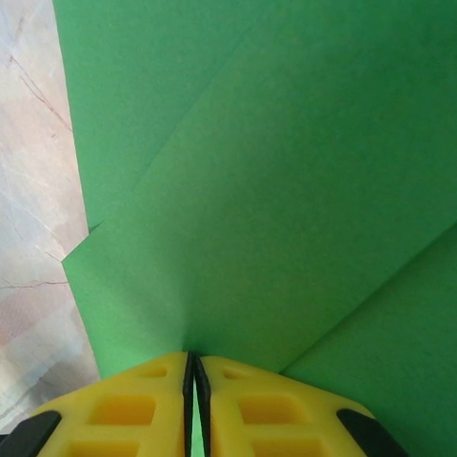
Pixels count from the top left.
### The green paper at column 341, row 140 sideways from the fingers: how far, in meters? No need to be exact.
0.02 m right to line up with the green paper at column 341, row 140.

